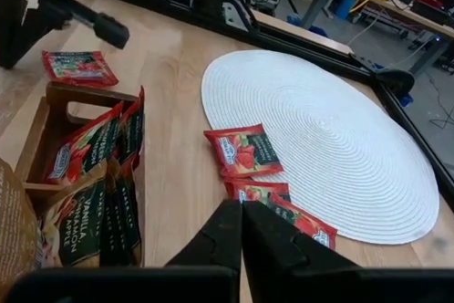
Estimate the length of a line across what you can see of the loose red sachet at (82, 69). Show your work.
True size ≈ 6.4 cm
Edges: (46, 69), (109, 69)
Size in pixels = 109 − 46 = 63 px
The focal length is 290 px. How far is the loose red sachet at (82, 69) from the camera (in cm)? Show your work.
Distance from the camera = focal length × true size / size in pixels = 290 × 6.4 / 63 = 29.5 cm
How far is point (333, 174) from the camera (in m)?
0.35
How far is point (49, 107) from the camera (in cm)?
21.3
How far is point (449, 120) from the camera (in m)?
3.08
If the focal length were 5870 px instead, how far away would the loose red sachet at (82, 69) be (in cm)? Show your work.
Distance from the camera = focal length × true size / size in pixels = 5870 × 6.4 / 63 = 596.3 cm
